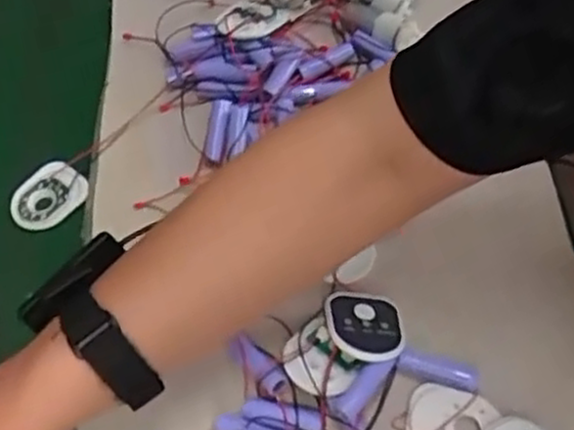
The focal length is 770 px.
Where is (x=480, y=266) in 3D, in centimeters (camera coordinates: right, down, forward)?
(13.1, 3.5, 52.7)

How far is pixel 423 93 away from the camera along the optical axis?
1.243 ft

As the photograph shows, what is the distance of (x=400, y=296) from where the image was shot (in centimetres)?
51.5

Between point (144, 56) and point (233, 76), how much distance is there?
0.281 feet

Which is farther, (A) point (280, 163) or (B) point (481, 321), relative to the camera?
(B) point (481, 321)

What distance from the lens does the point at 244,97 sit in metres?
0.596

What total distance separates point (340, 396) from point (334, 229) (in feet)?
0.388

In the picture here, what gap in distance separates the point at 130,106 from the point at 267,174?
251 millimetres

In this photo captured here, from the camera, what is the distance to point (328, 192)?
40.2cm

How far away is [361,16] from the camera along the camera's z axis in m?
0.642

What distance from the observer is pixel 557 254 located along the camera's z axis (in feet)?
1.727

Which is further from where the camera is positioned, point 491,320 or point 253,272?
point 491,320

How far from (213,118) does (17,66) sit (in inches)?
23.92

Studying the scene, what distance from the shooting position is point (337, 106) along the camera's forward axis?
404 mm

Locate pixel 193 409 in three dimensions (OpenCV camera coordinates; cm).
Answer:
(-5.9, 12.3, 48.7)

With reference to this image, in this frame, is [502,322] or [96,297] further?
[502,322]

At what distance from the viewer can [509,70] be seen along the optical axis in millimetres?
358

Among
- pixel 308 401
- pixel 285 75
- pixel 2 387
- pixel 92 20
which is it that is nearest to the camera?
pixel 2 387

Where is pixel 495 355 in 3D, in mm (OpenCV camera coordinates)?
(130, 87, 487)

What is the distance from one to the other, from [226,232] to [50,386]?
11.8 cm

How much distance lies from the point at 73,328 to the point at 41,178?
0.237 m

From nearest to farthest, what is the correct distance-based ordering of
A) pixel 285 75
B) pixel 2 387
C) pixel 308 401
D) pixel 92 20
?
pixel 2 387, pixel 308 401, pixel 285 75, pixel 92 20

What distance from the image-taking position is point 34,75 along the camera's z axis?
1.121 m
